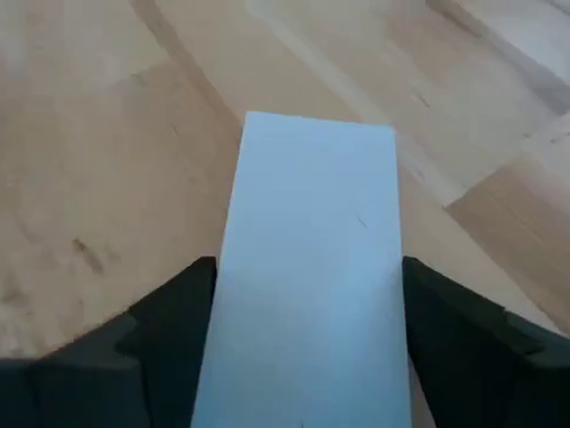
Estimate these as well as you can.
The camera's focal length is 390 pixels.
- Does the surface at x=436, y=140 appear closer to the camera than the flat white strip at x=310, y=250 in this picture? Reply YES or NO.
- NO
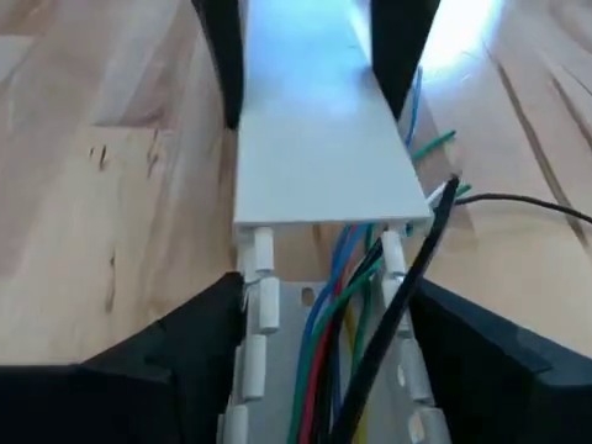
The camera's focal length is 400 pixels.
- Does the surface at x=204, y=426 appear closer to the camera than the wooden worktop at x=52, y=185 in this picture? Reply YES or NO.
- YES
